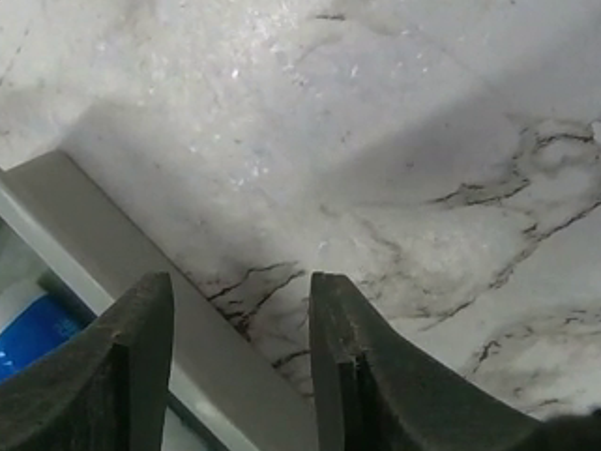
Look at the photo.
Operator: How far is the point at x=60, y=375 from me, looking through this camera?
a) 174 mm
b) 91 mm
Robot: b)
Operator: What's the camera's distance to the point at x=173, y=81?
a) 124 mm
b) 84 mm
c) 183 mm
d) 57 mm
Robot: c)
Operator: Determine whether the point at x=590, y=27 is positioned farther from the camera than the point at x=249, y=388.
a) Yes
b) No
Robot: b)
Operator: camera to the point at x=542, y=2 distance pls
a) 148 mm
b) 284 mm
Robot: a)
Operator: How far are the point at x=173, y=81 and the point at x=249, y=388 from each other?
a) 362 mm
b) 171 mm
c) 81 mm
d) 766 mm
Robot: c)
